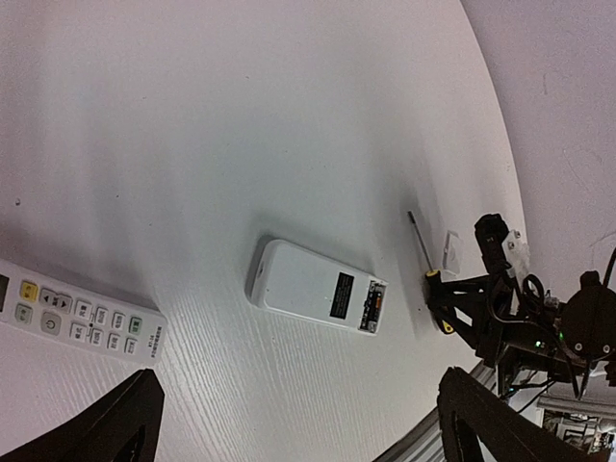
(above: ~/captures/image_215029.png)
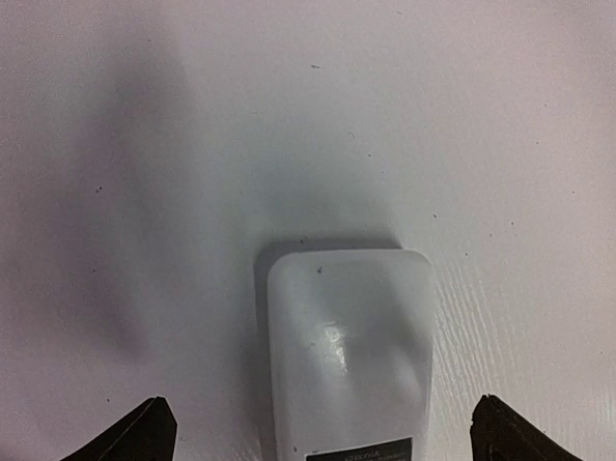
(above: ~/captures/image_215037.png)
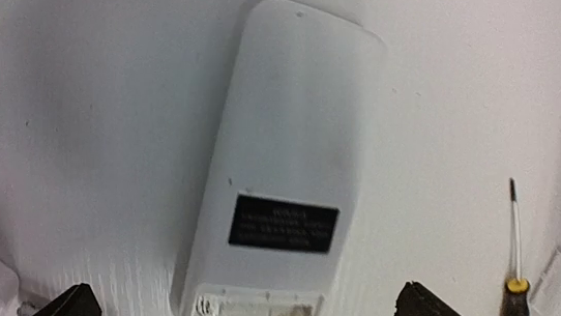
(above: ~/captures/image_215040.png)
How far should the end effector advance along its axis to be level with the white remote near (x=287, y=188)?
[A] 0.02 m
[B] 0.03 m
B
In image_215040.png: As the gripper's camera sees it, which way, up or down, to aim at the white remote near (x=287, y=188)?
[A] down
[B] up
B
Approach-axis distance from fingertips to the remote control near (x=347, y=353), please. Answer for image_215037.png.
0.02 m
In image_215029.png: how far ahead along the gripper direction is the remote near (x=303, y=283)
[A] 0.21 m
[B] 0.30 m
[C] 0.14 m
C
